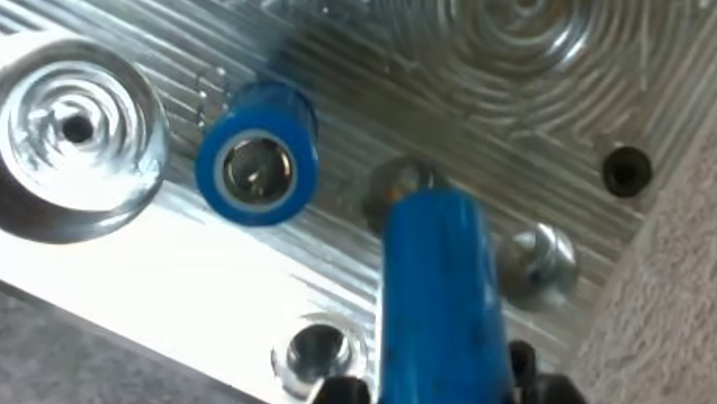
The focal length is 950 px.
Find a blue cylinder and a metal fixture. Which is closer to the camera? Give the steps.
Blue cylinder: at (254, 166), depth ≈ 14.2 cm
Metal fixture: at (57, 135), depth ≈ 18.1 cm
Comparison: 14.2 < 18.1
Answer: blue cylinder
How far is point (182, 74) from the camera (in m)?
0.18
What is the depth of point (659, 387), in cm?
26.2
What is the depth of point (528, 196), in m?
0.19
